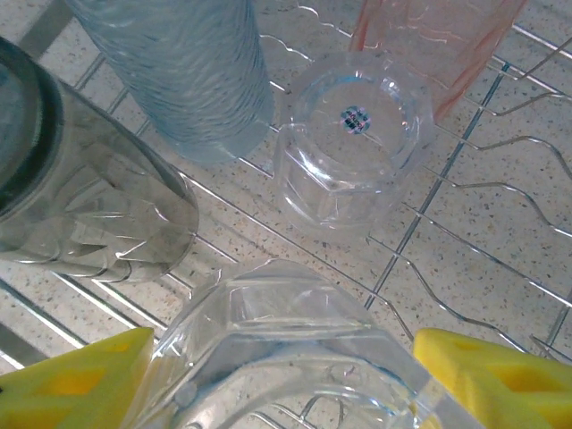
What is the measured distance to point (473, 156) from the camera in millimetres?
263

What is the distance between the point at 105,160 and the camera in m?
0.126

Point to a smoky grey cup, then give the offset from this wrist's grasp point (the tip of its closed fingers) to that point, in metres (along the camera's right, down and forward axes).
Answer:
(80, 206), offset (-0.074, -0.039, 0.029)

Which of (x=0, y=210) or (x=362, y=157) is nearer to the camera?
(x=0, y=210)

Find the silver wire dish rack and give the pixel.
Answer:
(500, 188)

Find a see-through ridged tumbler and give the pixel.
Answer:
(277, 304)

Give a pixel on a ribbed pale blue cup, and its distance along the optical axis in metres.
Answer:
(192, 80), 0.150 metres

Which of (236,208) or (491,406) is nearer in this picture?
(491,406)

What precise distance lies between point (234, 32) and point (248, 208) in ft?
0.430

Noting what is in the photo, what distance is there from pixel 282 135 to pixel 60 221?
0.297 ft

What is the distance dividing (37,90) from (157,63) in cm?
5.0

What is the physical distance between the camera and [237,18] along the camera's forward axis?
0.472ft

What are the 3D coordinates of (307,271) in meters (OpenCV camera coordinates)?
(0.014, 0.037, 0.243)

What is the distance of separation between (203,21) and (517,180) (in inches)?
9.68

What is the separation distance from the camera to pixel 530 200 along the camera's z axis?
0.256 m

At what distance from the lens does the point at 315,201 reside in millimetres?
165

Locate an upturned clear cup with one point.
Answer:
(354, 147)

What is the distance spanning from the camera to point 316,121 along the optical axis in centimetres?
14.9

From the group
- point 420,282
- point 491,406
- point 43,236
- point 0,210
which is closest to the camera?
point 491,406

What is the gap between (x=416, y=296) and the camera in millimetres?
246

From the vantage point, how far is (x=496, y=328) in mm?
241

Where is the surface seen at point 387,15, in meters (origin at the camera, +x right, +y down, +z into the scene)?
(0.046, -0.094, 0.161)
